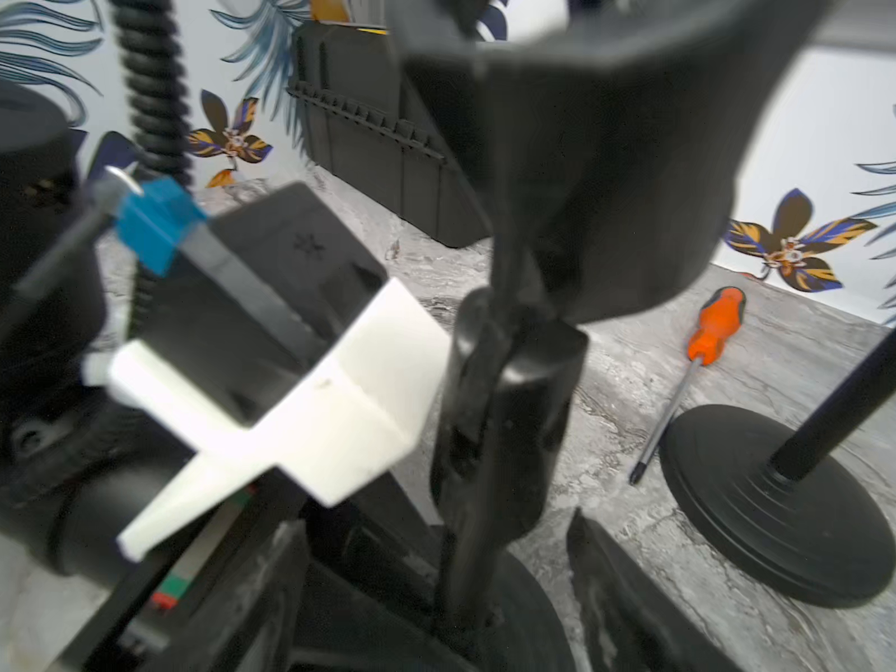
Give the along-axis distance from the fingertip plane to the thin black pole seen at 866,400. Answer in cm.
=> Roughly 8.6 centimetres ahead of the tips.
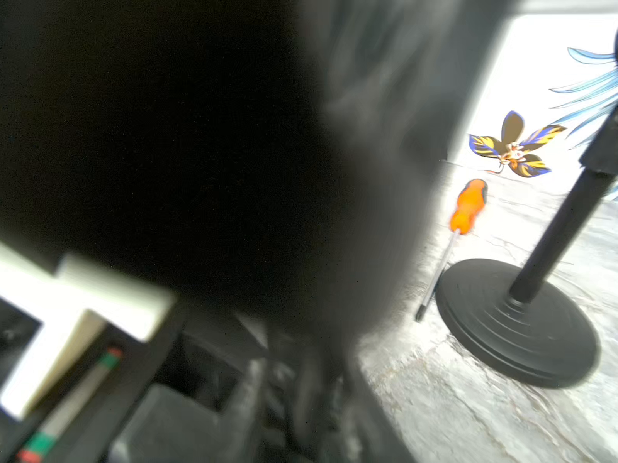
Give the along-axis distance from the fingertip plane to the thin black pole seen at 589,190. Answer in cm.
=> Roughly 9.1 centimetres ahead of the tips.
